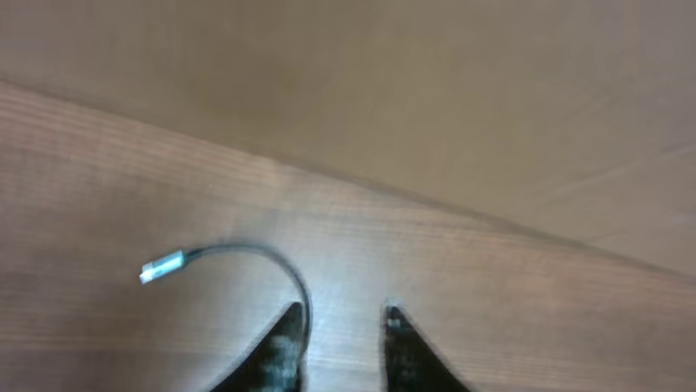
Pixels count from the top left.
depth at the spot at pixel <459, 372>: 0.33 m
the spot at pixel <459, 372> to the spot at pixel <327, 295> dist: 0.15 m
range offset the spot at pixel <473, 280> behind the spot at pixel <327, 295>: 0.06 m
